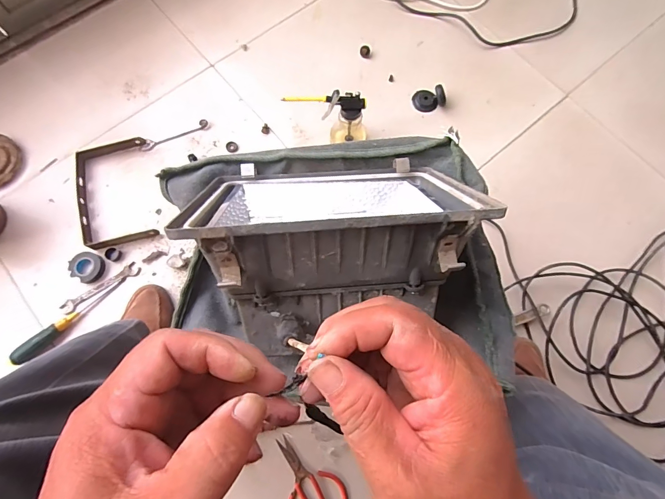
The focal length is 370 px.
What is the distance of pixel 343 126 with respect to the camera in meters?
0.770

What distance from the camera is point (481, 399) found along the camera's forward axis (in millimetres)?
151

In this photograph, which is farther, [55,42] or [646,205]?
[55,42]

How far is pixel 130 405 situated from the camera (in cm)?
15.7

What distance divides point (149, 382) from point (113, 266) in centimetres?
67.7

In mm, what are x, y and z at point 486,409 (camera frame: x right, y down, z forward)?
(62, 65, 150)

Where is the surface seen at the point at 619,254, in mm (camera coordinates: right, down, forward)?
(581, 11, 754)

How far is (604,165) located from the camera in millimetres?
791

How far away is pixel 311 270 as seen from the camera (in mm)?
319

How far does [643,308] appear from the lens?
2.320ft

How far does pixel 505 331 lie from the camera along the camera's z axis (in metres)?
0.411

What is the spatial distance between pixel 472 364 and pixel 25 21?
3.772 ft

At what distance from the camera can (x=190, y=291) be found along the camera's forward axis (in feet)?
1.447

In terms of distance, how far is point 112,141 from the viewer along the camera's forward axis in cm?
77.9

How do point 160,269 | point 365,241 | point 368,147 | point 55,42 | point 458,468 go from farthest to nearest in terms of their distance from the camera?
1. point 55,42
2. point 160,269
3. point 368,147
4. point 365,241
5. point 458,468

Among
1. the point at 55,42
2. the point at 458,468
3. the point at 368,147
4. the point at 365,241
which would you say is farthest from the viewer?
the point at 55,42

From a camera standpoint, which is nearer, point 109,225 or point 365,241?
point 365,241

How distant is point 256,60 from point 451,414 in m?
0.893

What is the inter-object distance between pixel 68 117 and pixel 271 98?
1.408ft

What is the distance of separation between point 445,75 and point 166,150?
65.1 cm

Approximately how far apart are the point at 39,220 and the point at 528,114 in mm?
1070

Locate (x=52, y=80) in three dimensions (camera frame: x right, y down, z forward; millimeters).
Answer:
(-608, -366, 809)

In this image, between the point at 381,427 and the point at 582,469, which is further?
the point at 582,469
